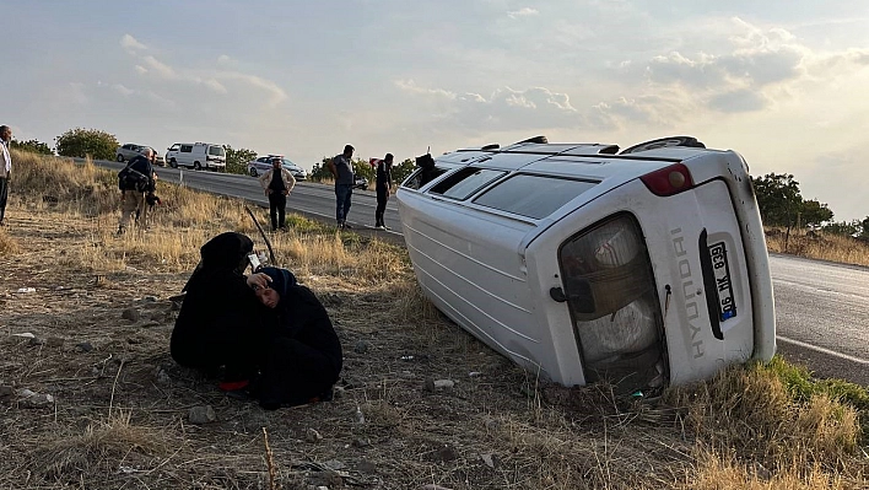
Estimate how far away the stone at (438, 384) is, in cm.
512.5
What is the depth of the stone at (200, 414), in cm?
433.2
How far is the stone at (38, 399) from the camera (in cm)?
440.0
